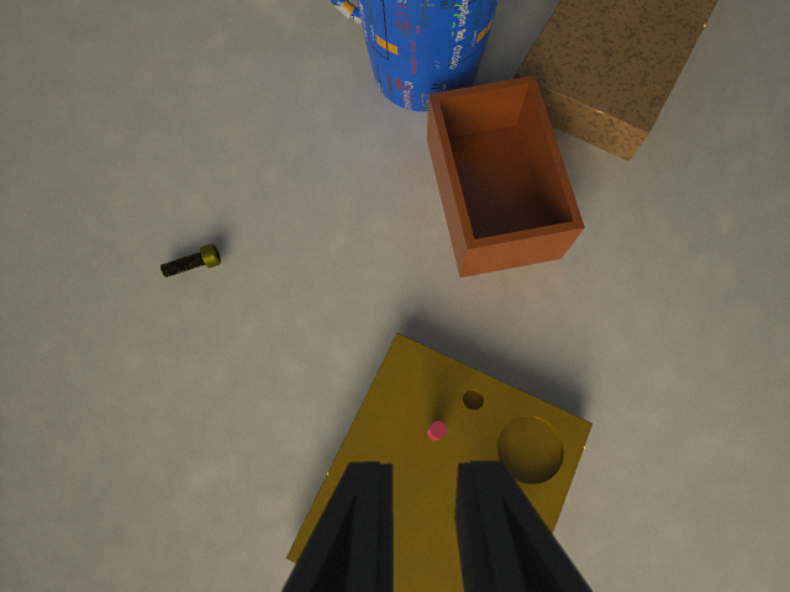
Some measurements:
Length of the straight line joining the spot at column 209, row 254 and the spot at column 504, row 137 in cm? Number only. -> 22.1
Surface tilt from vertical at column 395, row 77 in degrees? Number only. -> 5
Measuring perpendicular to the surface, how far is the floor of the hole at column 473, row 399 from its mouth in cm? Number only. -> 0.8
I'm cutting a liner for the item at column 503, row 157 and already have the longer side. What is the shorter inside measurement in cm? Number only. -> 5.9
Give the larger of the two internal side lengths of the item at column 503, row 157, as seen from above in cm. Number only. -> 9.9
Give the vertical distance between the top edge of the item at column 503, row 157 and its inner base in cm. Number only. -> 4.4
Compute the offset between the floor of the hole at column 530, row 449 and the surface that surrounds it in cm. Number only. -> 0.6
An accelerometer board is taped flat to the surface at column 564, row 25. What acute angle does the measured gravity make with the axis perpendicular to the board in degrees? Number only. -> 0
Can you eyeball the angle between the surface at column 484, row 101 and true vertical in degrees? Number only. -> 0
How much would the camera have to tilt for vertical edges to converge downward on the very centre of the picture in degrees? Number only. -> 17
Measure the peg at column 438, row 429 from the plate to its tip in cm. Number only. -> 4.0
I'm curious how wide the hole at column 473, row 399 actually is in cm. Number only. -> 1.2
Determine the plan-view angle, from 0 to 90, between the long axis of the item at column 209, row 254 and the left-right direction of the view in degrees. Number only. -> 19
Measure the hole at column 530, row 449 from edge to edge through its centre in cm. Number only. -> 3.8
